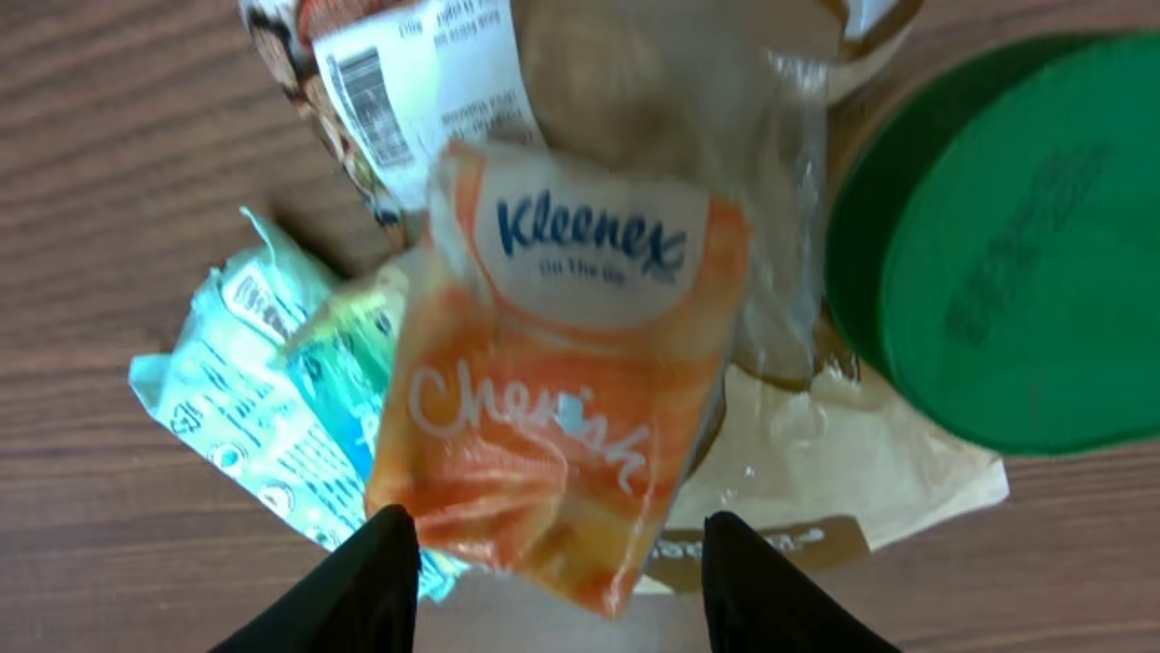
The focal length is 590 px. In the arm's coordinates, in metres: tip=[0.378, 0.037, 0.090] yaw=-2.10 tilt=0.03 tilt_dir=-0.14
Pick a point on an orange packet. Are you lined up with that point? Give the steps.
Orange packet: pixel (577, 291)
Spot straight below the gripper: (574, 512)
Offset right in the picture ~ 0.000 m
Offset up in the picture ~ 0.039 m
Picture right, in the arm's axes = (cos(yaw), sin(yaw)) = (cos(-2.10), sin(-2.10)) = (-0.505, -0.863)
Picture up, in the arm's axes = (-sin(yaw), cos(yaw)) = (0.863, -0.505)
Move = offset right * picture right + offset up * picture up = 0.000 * (-0.505, -0.863) + 0.039 * (0.863, -0.505) = (0.034, -0.020) m
Target = tip + move = (0.378, 0.037) + (0.034, -0.020) = (0.412, 0.017) m
Distance to move = sqrt(0.034**2 + (-0.020)**2) = 0.039 m
Lined up (within 0.02 m)? 0.039 >= 0.02, so no
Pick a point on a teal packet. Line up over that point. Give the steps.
Teal packet: pixel (214, 389)
Spot straight below the gripper: (574, 512)
Offset right in the picture ~ -0.108 m
Offset up in the picture ~ -0.016 m, ignoring height (the point only appears above the landing spot because of the viewpoint)
Picture right, in the arm's axes = (cos(yaw), sin(yaw)) = (cos(-2.10), sin(-2.10)) = (-0.505, -0.863)
Picture up, in the arm's axes = (-sin(yaw), cos(yaw)) = (0.863, -0.505)
Move = offset right * picture right + offset up * picture up = -0.108 * (-0.505, -0.863) + (-0.016) * (0.863, -0.505) = (0.041, 0.101) m
Target = tip + move = (0.378, 0.037) + (0.041, 0.101) = (0.419, 0.138) m
Distance to move = sqrt(0.041**2 + 0.101**2) = 0.109 m
Already lined up (within 0.02 m)? 0.109 >= 0.02, so no
